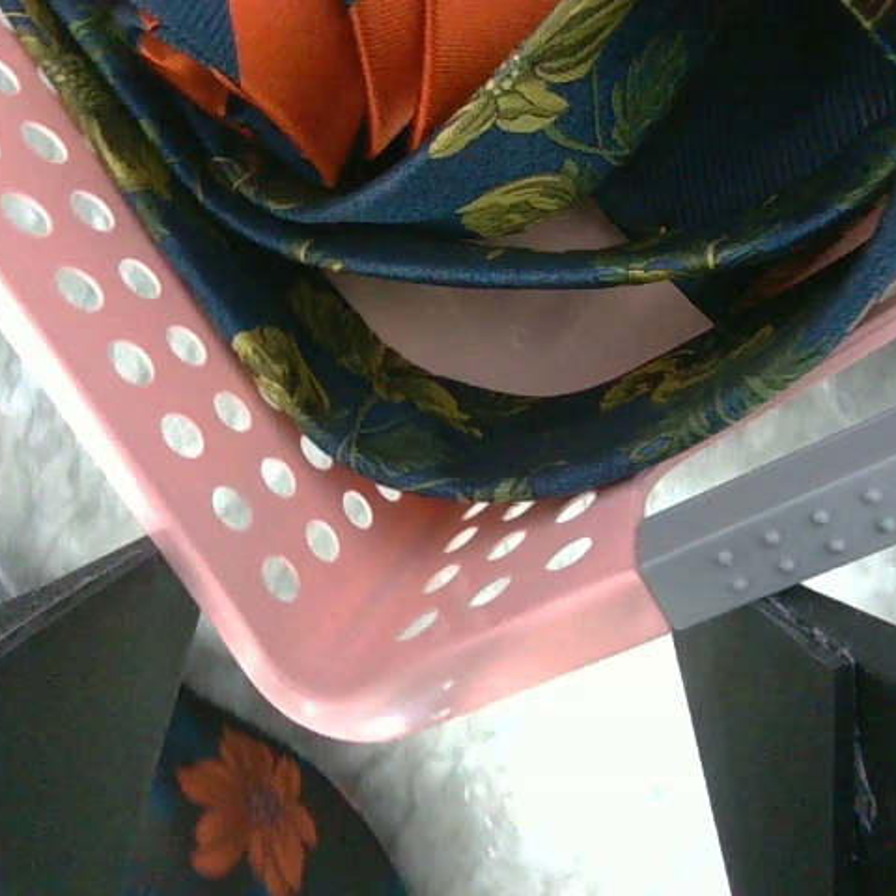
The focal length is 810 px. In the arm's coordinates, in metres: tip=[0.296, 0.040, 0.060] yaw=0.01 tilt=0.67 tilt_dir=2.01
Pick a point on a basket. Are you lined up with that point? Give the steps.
Basket: pixel (398, 605)
Going straight down, the gripper lands at: (433, 545)
Offset right in the picture ≈ -0.001 m
Offset up in the picture ≈ -0.006 m
Picture right, in the arm's axes = (cos(yaw), sin(yaw)) = (cos(0.01), sin(0.01)) = (1.000, 0.010)
Picture up, in the arm's axes = (-sin(yaw), cos(yaw)) = (-0.010, 1.000)
Move = offset right × picture right + offset up × picture up = -0.001 × (1.000, 0.010) + (-0.006) × (-0.010, 1.000) = (-0.001, -0.006) m
New position = tip + move = (0.296, 0.040) + (-0.001, -0.006) = (0.295, 0.034) m
Distance to move = √((-0.001)² + (-0.006)²) = 0.006 m
Lined up (within 0.02 m)? 0.006 < 0.02, so yes
